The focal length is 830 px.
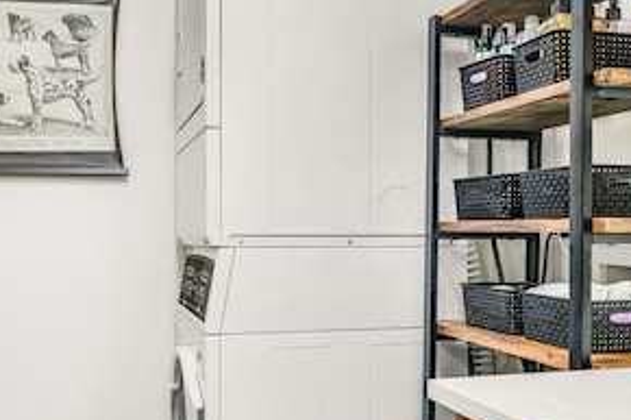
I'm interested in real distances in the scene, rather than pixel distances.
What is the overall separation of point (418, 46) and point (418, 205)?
441 millimetres

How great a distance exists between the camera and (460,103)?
234cm

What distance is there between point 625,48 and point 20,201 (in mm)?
1985

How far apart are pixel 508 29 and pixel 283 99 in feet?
1.96

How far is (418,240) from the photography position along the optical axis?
2293 millimetres

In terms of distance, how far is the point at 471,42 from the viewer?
2352 millimetres

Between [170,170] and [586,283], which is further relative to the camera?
[170,170]

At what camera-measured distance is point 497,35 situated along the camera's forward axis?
1977 mm

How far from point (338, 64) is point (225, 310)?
0.72 meters

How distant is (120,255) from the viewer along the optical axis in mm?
2829

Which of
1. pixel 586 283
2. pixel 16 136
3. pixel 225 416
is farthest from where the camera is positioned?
pixel 16 136

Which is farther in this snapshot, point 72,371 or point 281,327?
point 72,371

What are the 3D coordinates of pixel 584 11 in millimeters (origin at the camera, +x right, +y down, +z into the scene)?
(484, -357, 1495)

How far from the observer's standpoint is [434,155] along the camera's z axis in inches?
88.4

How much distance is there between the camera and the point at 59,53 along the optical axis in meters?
2.77

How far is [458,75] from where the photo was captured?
2.33 metres

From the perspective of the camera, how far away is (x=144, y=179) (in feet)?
9.34

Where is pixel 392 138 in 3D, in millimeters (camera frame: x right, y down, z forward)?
(213, -198, 2282)

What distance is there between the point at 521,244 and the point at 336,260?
60 centimetres

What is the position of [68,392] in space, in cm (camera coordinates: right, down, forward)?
(-84, 62, 279)

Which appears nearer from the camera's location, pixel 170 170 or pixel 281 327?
pixel 281 327

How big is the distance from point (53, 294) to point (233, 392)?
3.11 ft

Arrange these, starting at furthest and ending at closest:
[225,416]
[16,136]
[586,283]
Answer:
[16,136] → [225,416] → [586,283]
